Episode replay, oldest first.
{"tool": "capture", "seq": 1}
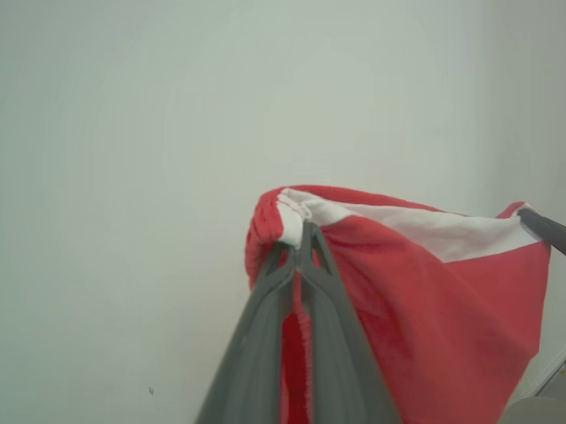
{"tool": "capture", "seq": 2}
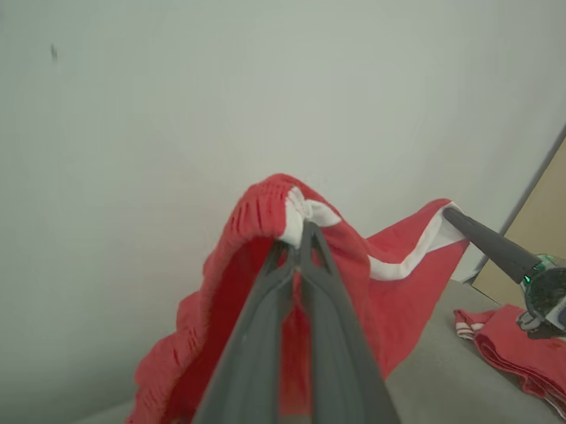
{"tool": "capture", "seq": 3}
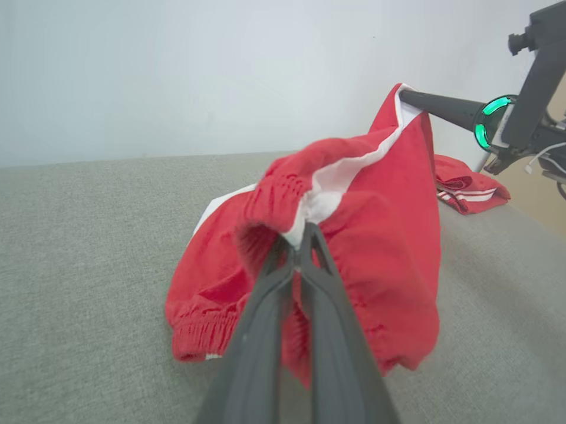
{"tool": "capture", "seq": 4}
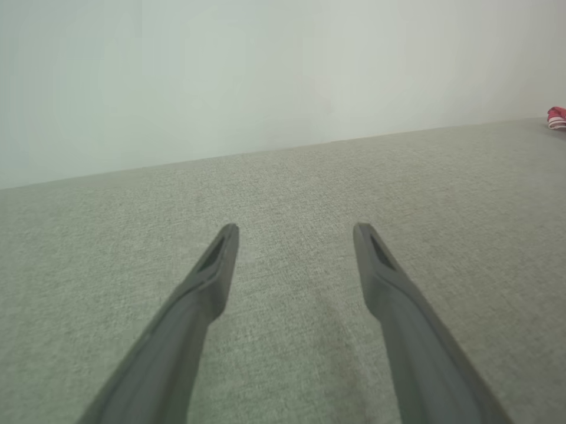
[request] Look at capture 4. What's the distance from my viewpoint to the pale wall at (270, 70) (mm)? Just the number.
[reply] 444
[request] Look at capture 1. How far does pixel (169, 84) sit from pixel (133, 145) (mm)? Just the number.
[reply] 67
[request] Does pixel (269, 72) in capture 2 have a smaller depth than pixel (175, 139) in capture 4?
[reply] Yep
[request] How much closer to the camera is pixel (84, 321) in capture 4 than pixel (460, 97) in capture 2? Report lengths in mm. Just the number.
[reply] 373
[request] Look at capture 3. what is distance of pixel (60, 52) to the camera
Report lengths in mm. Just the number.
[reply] 403
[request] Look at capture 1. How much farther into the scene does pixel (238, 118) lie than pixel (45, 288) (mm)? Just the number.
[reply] 73
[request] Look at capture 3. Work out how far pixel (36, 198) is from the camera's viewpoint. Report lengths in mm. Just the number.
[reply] 268
